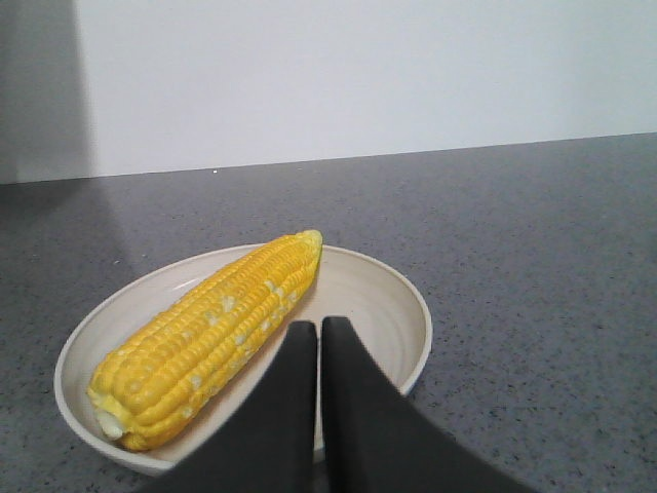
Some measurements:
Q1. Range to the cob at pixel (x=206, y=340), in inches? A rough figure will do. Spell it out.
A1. Ten inches.

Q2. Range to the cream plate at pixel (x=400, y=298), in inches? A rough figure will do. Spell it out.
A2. Twelve inches.

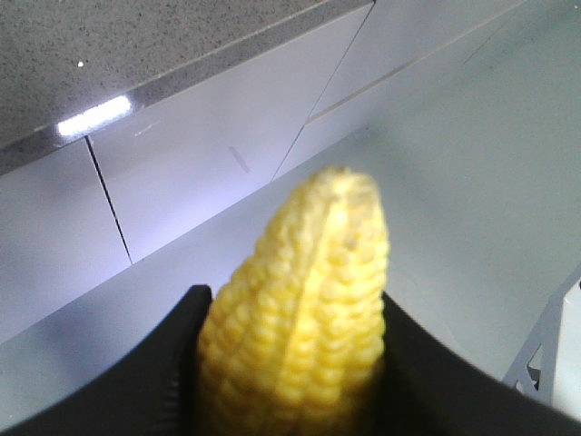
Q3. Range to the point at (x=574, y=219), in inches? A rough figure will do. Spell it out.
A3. Sixty-two inches.

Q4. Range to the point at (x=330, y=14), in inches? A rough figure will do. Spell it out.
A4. Twenty-one inches.

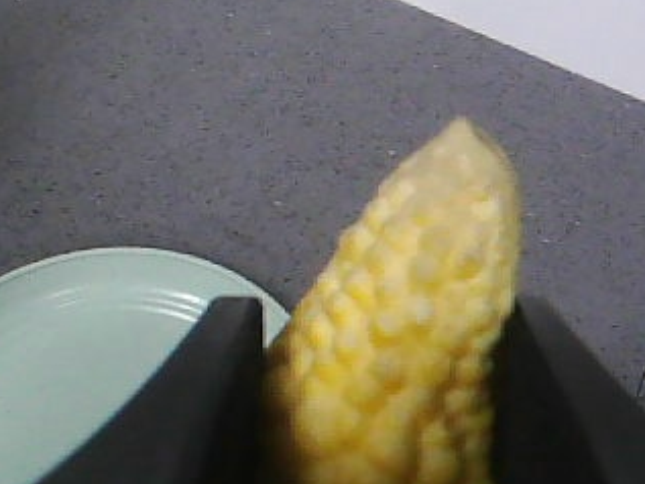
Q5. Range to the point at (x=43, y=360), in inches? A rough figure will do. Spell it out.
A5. Twenty inches.

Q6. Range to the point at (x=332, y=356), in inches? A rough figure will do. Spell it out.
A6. Four inches.

